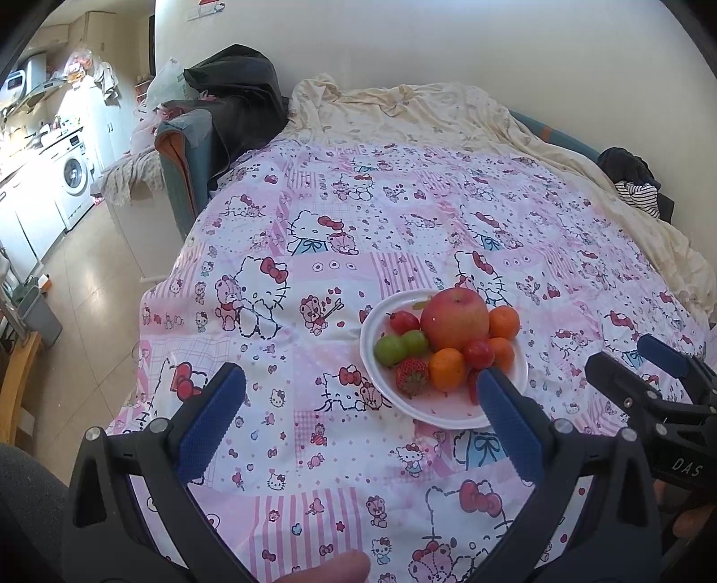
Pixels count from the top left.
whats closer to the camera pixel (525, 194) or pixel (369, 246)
pixel (369, 246)
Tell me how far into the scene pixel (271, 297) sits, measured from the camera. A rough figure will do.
approx. 32 cm
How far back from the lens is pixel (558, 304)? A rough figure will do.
approx. 36 cm
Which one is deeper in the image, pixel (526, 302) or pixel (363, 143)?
pixel (363, 143)
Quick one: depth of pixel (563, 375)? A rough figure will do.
approx. 27 cm
